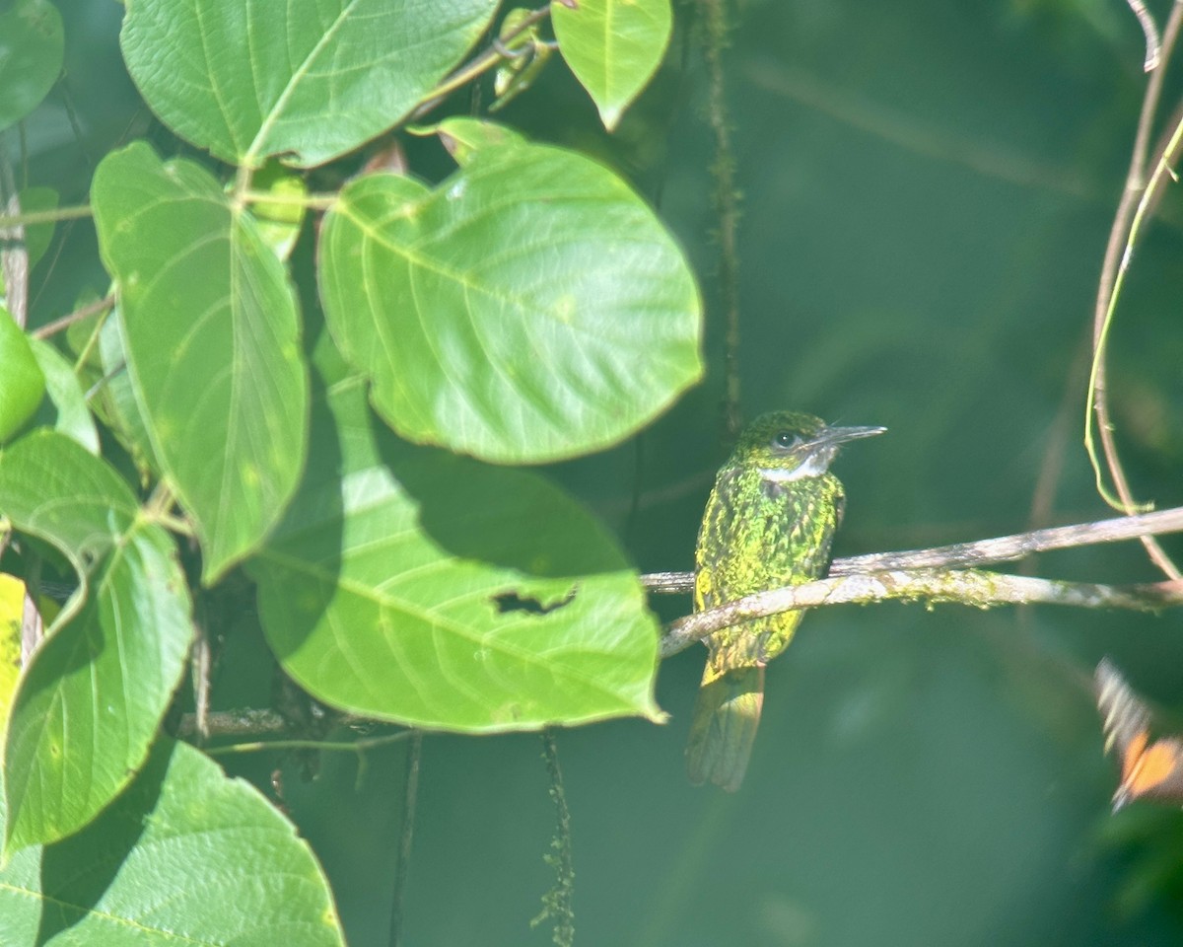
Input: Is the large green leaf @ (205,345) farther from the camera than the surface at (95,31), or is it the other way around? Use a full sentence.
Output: Comparing the large green leaf @ (205,345) with the surface at (95,31), the object at greater depth is the surface at (95,31).
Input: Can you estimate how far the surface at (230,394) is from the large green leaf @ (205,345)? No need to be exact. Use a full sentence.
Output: The Euclidean distance from the large green leaf @ (205,345) to the surface at (230,394) measures 2 centimeters.
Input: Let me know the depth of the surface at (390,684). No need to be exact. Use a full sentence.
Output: The distance from the camera to the surface at (390,684) is 72 centimeters.
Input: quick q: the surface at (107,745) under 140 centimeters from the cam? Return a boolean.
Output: True
